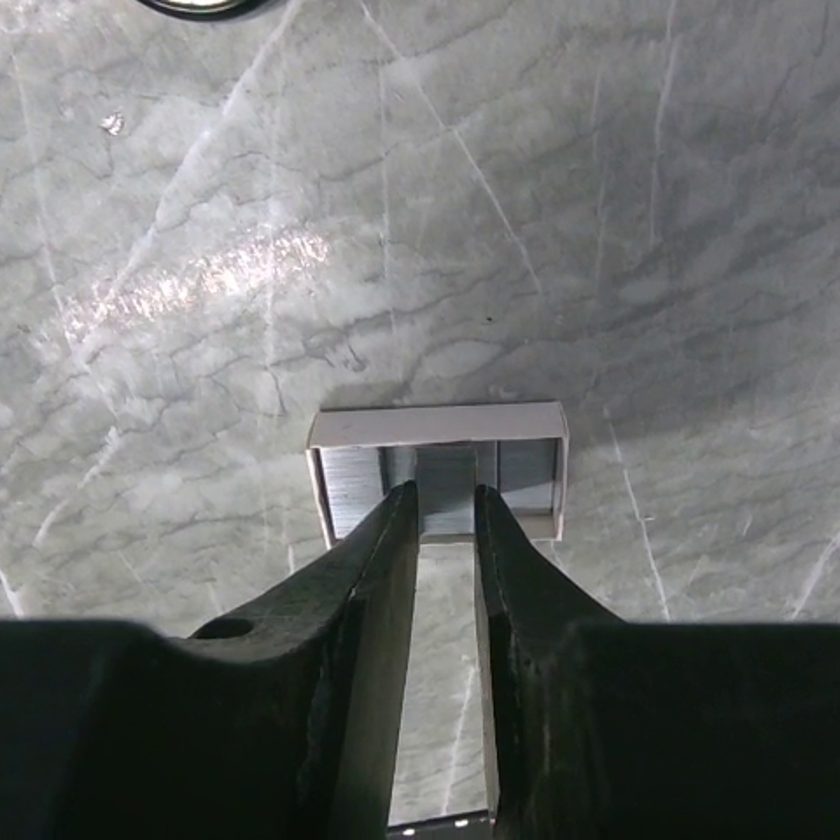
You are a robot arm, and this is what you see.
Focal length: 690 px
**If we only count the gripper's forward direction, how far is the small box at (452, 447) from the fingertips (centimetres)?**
0.8 cm

